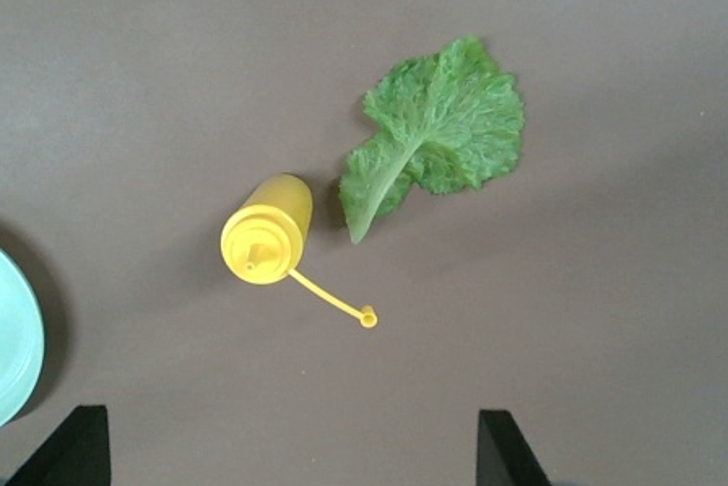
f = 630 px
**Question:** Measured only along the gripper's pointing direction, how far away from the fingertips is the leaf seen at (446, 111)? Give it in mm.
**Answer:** ~317 millimetres

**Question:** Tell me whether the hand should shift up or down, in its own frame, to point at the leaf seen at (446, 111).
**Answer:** up

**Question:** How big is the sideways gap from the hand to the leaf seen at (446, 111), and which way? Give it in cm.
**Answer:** 9.3 centimetres to the right

